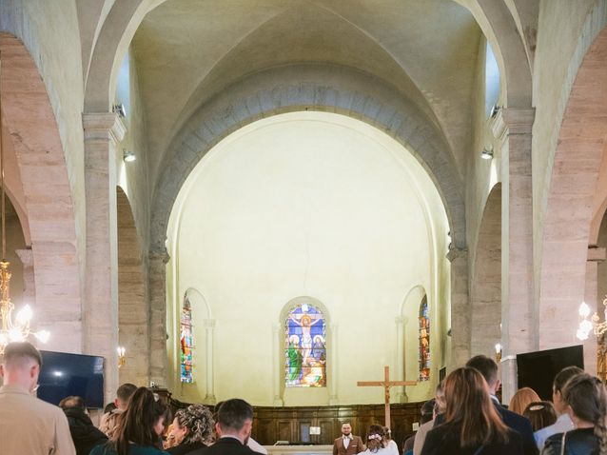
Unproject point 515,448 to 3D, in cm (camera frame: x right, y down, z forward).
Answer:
(84, 88, 439)

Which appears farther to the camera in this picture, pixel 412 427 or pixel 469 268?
pixel 412 427

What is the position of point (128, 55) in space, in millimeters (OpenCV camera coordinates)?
(-2839, -2792, 17875)

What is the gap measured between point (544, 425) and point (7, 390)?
3.04 metres

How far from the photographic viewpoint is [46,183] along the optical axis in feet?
40.7

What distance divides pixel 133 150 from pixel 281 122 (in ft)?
20.2

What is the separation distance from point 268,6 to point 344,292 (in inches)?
359

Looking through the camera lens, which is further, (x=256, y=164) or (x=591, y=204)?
(x=256, y=164)

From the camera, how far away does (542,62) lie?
12938mm

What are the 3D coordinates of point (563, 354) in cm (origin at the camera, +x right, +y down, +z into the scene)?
(274, 134, 1156)

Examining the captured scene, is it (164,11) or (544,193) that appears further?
(164,11)

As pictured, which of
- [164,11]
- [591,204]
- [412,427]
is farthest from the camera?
[412,427]

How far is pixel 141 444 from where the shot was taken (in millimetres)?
5004

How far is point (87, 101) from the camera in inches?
543

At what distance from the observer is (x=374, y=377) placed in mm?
25156

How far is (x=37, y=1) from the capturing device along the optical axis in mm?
10898

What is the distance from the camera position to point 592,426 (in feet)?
15.3

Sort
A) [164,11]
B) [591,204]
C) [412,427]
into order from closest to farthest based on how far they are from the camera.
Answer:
1. [591,204]
2. [164,11]
3. [412,427]

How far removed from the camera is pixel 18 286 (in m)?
20.2

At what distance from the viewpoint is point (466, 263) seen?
64.2 feet

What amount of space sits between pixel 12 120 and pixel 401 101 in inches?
393

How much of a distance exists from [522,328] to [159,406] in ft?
29.6

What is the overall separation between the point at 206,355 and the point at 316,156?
5153 mm
